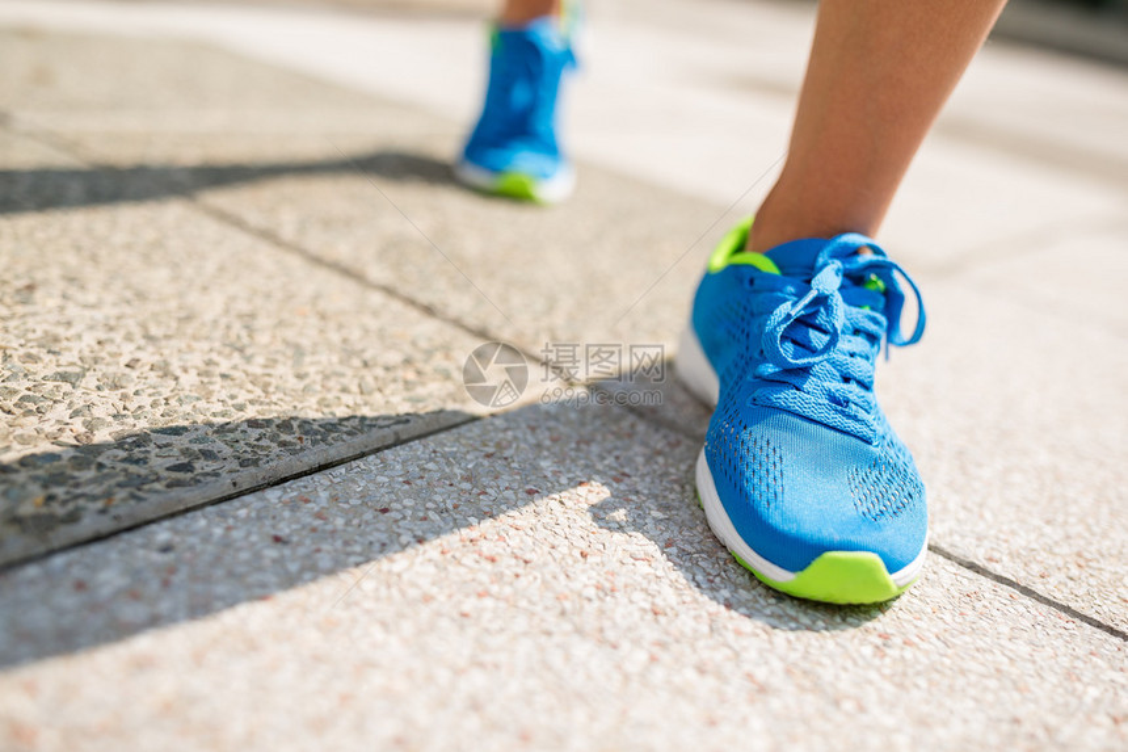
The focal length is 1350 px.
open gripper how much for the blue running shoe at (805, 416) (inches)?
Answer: 3 in
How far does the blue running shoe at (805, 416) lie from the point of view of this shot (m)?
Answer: 0.62 m
